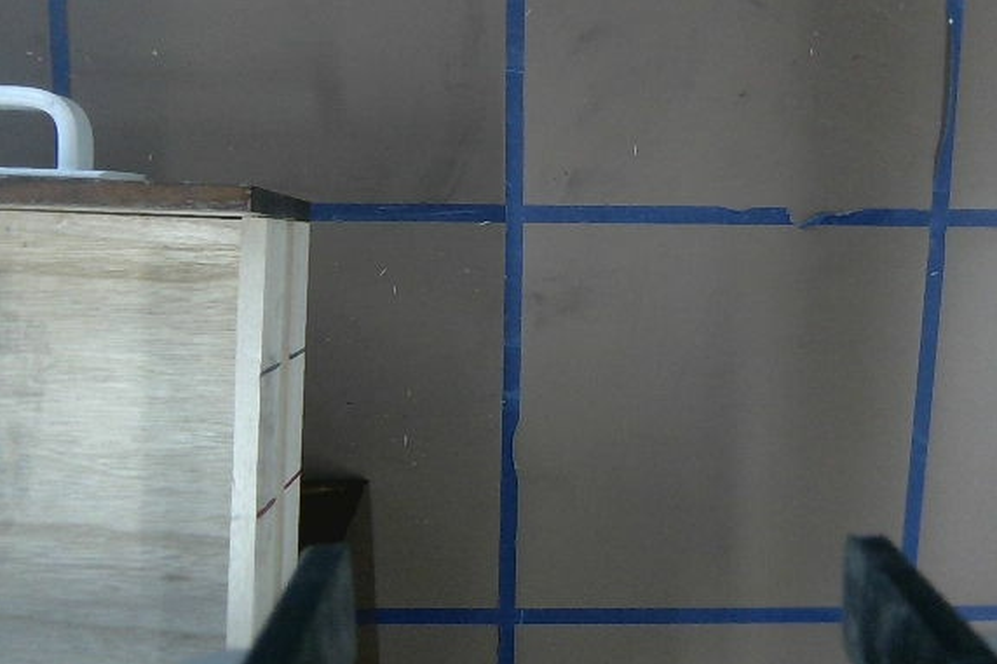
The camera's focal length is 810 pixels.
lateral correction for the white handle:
Left: 7.2 inches
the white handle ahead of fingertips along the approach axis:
5.7 inches
